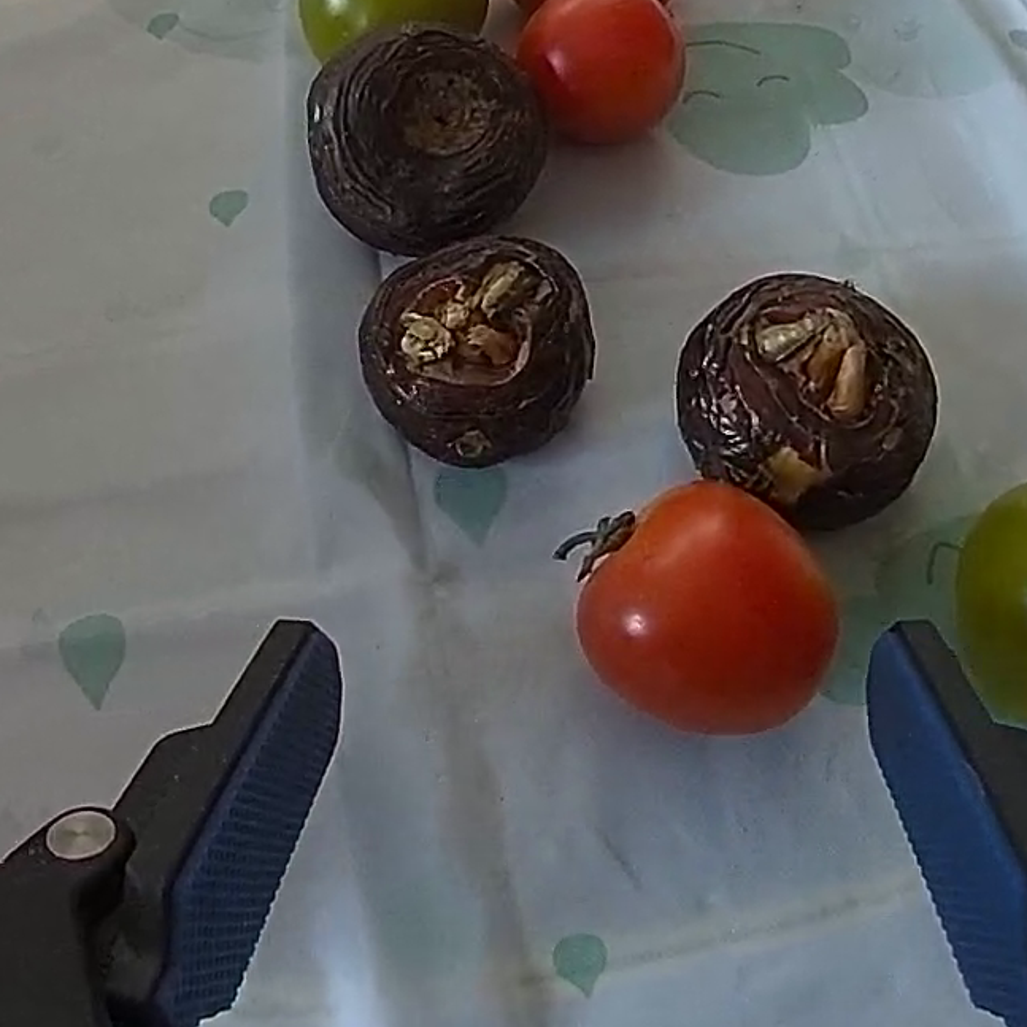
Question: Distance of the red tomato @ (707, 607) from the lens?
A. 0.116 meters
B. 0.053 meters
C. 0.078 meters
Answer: A.

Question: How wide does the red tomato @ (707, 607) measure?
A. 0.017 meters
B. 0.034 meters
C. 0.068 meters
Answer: B.

